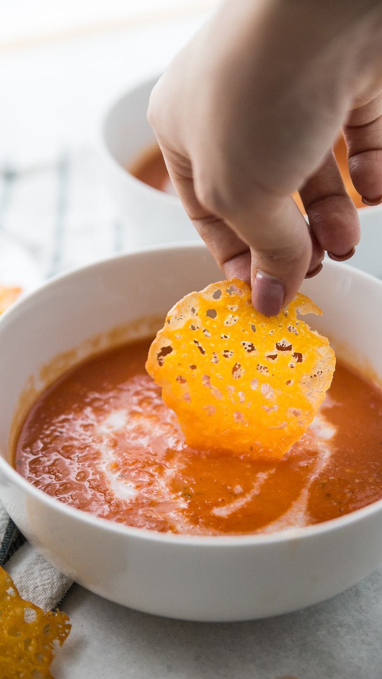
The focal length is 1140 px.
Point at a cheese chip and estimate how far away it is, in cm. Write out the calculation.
Position in the image: (240, 370)
Opposite edges: (162, 329), (316, 410)
Size in pixels = sqrt((316 - 162)^2 + (410 - 329)^2) = 174 px
Physical size ≈ 7.1 cm
Depth = focal length * physical size / size in pixels = 1140 * 7.1 / 174 = 46.5 cm
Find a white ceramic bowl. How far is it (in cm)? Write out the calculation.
Position in the image: (132, 191)
Opposite edges: (118, 100), (159, 242)
Size in pixels = sqrt((159 - 118)^2 + (242 - 100)^2) = 148 px
Physical size ≈ 7.7 cm
Depth = focal length * physical size / size in pixels = 1140 * 7.7 / 148 = 59.3 cm
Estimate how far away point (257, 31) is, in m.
0.33
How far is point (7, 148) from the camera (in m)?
0.75
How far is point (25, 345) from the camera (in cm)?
49.7
